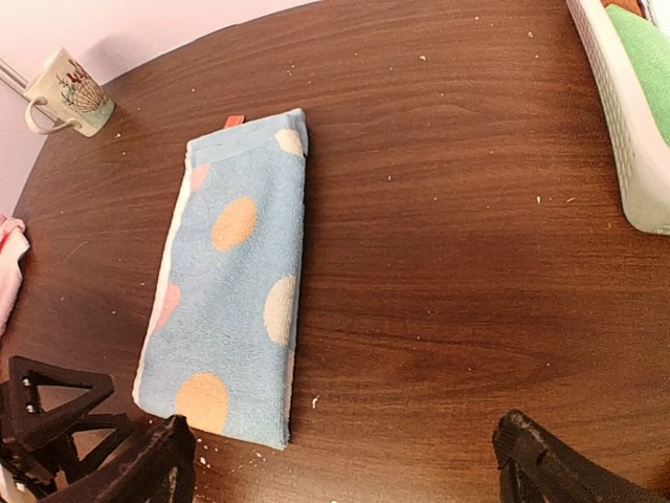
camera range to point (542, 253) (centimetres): 20
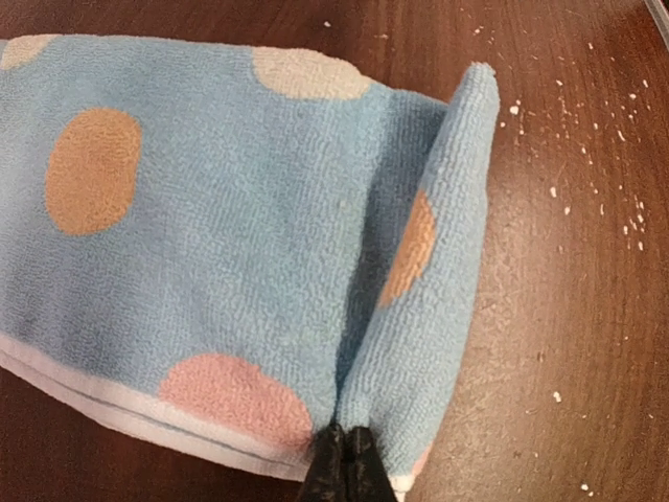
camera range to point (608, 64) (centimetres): 15
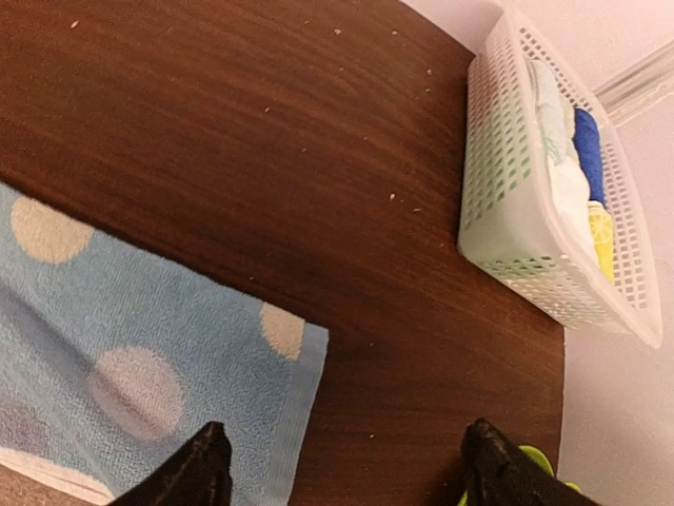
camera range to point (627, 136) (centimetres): 39
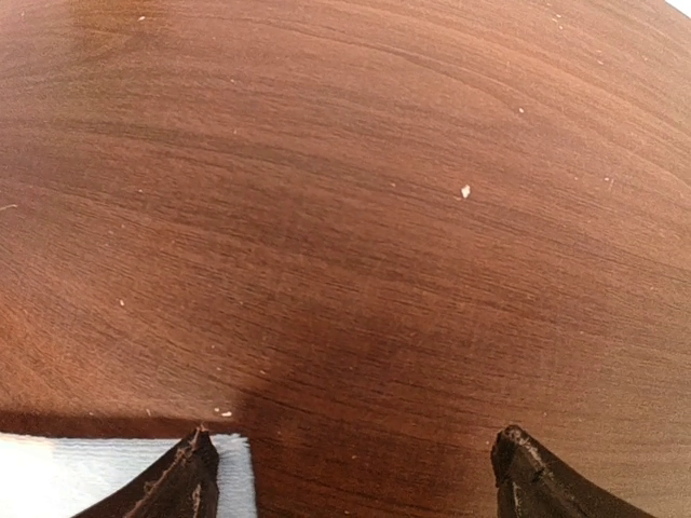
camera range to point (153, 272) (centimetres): 12
